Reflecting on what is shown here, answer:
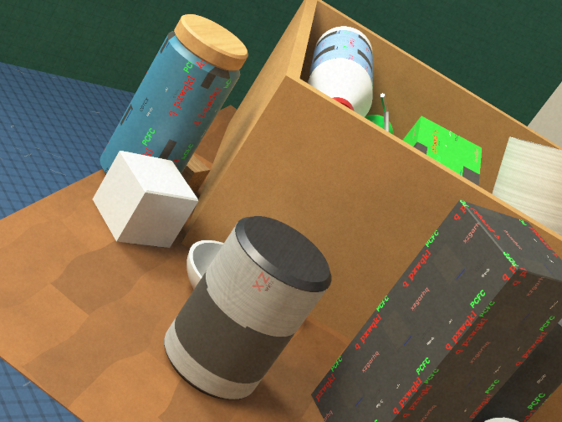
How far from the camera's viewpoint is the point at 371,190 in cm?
76.6

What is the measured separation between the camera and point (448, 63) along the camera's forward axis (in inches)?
62.16

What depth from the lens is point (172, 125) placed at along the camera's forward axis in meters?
0.783

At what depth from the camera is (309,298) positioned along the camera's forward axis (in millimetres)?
622

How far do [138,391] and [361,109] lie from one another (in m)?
0.358

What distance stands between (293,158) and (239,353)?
18.9 cm

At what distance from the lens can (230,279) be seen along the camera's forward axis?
62.0cm

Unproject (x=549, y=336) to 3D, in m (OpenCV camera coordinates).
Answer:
(0.204, 0.095, 0.741)

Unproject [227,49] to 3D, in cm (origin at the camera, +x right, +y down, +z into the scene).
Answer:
(-4.2, -12.8, 76.7)

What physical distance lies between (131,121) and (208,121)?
0.209 feet

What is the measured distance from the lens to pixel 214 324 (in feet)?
2.066

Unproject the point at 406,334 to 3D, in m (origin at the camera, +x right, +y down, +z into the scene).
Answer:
(0.085, 0.084, 0.658)

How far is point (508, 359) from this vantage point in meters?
0.657

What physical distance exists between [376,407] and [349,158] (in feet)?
0.651

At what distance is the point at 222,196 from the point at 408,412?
235mm

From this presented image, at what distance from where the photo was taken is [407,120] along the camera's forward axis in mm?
1042

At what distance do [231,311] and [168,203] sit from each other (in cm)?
15.3

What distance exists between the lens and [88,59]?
119.9cm
